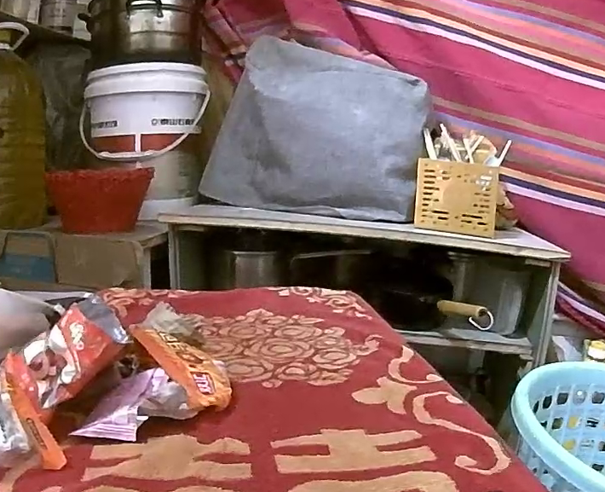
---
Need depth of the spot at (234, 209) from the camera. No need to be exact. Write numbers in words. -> One hundred twelve centimetres
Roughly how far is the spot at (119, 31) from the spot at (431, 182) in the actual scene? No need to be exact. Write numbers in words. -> Seventy-seven centimetres
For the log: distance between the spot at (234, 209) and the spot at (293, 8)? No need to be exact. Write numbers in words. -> Fifty-six centimetres
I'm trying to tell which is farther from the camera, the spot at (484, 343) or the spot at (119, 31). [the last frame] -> The spot at (119, 31)
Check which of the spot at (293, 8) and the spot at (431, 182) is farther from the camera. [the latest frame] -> The spot at (293, 8)
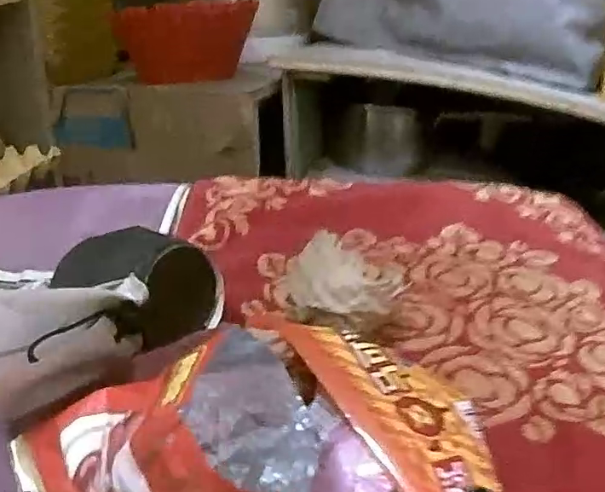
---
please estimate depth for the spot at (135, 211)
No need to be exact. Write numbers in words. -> Thirty-eight centimetres
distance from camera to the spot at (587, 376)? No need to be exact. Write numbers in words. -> Twenty-three centimetres
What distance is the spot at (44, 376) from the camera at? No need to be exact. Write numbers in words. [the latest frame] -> Fifteen centimetres
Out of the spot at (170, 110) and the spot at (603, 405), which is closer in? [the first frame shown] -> The spot at (603, 405)
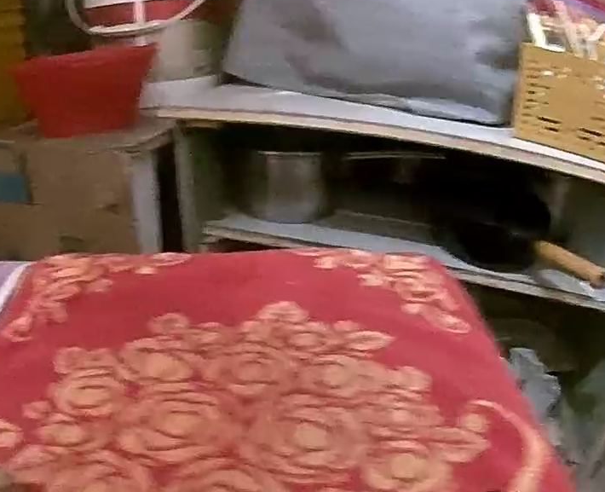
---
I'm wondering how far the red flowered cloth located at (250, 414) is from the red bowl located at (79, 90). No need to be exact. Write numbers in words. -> Sixty-one centimetres
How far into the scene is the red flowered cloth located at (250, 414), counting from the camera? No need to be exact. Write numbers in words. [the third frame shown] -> Twenty-six centimetres
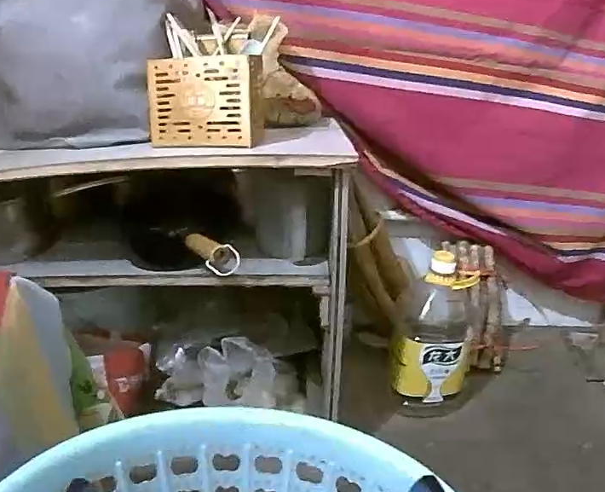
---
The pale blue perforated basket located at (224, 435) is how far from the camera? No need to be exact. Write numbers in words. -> Twenty-six centimetres
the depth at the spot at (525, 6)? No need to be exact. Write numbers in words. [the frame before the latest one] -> Sixty-four centimetres
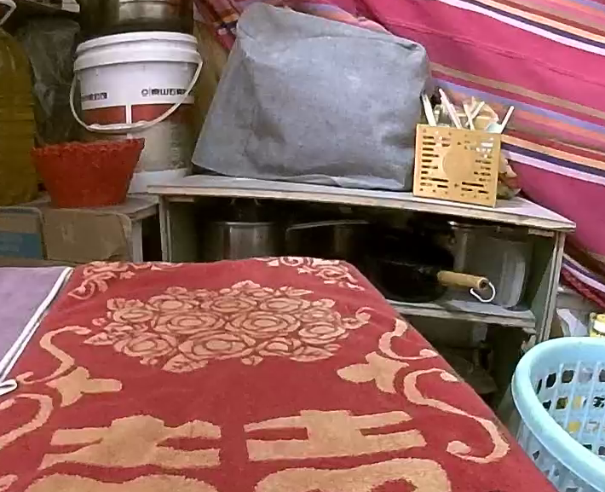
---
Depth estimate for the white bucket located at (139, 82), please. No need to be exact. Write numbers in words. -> One hundred nine centimetres
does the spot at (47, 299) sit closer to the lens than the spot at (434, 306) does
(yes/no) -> Yes
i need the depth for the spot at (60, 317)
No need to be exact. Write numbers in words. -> Forty-five centimetres
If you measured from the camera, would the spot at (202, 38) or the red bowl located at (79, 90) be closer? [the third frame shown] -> The red bowl located at (79, 90)
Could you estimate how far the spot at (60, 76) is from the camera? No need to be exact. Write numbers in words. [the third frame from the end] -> Sixty-eight centimetres
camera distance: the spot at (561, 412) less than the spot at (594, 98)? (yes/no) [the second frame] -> Yes
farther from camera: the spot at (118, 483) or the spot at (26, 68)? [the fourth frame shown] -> The spot at (26, 68)
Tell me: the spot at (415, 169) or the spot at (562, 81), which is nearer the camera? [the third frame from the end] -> The spot at (562, 81)
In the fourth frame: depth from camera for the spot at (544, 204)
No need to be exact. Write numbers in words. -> One hundred twelve centimetres
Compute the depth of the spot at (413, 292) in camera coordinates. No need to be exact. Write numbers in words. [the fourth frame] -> One hundred four centimetres
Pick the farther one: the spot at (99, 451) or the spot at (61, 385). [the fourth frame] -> The spot at (61, 385)
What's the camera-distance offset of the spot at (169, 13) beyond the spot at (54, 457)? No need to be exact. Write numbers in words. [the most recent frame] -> Eighty-six centimetres
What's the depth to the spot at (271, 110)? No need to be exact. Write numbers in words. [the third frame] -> Seventy centimetres
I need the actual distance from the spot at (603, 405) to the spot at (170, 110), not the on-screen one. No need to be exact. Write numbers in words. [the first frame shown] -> One hundred four centimetres
